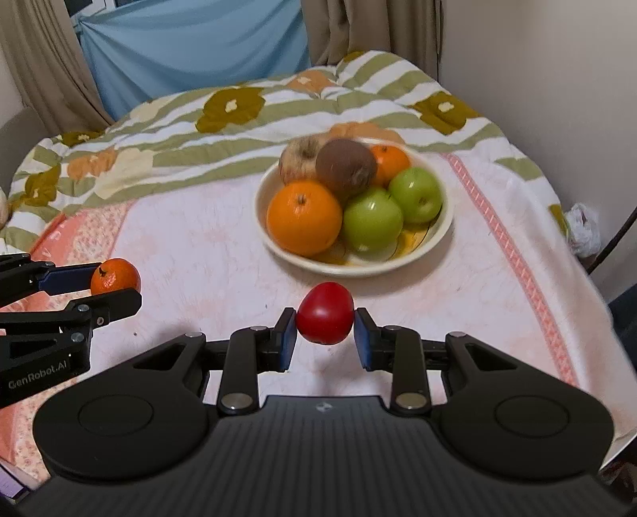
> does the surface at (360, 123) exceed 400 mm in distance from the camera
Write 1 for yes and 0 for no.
1
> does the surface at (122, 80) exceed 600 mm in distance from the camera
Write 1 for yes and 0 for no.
1
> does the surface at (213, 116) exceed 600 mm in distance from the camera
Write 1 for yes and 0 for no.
1
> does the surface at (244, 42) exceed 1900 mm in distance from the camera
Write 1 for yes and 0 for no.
0
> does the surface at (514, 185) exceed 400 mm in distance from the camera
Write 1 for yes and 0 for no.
0
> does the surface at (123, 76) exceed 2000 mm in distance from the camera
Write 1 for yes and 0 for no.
0
